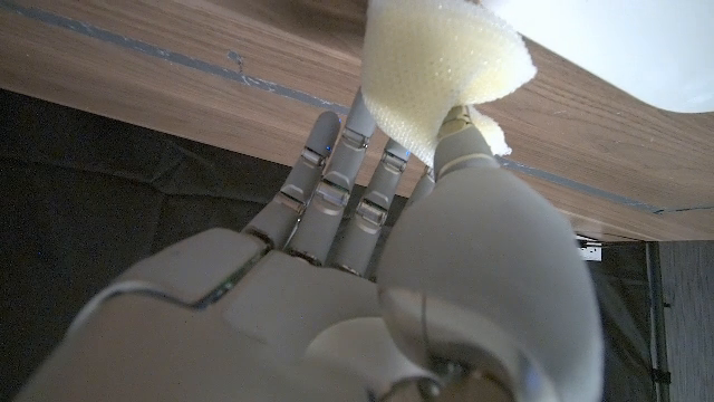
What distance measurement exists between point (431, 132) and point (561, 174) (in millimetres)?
338

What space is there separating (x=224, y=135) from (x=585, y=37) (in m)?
0.47

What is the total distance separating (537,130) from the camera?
0.25 m

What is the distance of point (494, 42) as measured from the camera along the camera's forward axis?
83 mm

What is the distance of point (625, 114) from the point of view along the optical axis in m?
0.21

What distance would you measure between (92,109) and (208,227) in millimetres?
267

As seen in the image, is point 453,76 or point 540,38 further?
point 540,38

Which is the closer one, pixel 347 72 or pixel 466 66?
pixel 466 66

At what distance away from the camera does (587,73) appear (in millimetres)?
181

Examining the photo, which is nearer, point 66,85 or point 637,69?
point 637,69

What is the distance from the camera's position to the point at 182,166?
18.96 inches

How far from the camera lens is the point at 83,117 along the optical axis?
1.519 feet

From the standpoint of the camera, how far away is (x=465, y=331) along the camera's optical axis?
4.6 centimetres

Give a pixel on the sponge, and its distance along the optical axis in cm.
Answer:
(438, 68), 8.9 cm

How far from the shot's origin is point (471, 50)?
8.4cm

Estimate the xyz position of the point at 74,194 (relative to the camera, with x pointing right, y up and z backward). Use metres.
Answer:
(-0.513, 0.025, -0.443)

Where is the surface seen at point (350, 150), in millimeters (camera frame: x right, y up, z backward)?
(-5, 26, -118)

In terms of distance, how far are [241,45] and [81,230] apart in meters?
0.48
